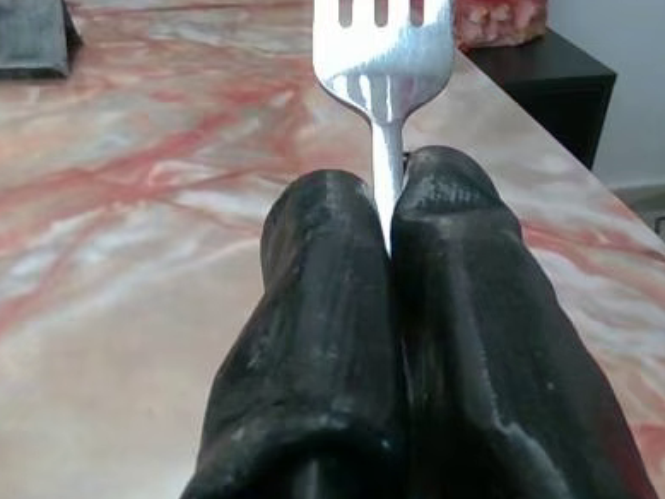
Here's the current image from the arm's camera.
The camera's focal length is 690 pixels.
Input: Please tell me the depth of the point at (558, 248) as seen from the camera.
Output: Around 36.3 cm.
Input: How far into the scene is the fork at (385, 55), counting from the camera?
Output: Roughly 11.7 cm from the viewpoint.
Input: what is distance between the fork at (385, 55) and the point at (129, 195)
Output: Approximately 30.4 cm.
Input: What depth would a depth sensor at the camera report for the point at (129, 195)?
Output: Somewhere near 39.4 cm.
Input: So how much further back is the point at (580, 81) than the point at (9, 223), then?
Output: 66.3 cm farther.
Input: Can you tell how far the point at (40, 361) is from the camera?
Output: Looks like 28.5 cm.
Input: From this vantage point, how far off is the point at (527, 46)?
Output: Approximately 112.7 cm.
